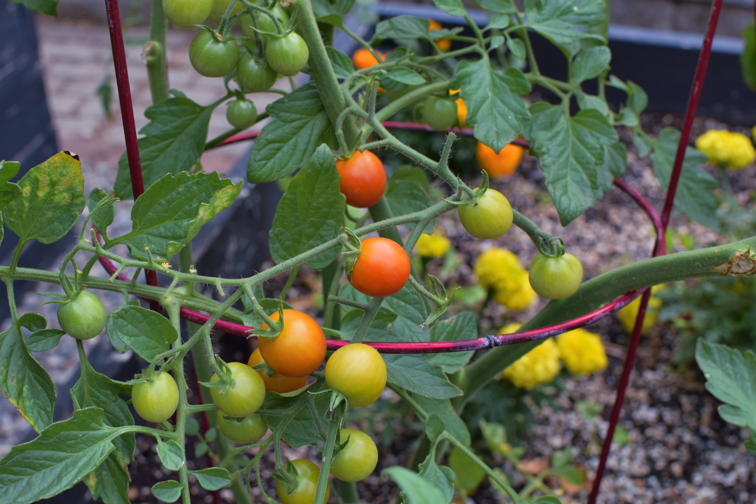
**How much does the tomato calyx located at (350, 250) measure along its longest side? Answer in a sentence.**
Along its longest axis, the tomato calyx located at (350, 250) measures 24 mm.

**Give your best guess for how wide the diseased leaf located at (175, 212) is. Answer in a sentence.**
The real width of the diseased leaf located at (175, 212) is roughly 32 mm.

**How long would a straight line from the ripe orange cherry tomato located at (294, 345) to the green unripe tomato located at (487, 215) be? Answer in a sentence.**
distance from the ripe orange cherry tomato located at (294, 345) to the green unripe tomato located at (487, 215) is roughly 112 mm

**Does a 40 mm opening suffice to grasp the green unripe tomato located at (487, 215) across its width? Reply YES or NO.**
YES

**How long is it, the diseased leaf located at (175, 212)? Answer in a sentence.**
The actual length of the diseased leaf located at (175, 212) is close to 72 mm.

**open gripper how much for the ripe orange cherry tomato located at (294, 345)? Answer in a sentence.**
The ripe orange cherry tomato located at (294, 345) has a width of 28 mm.

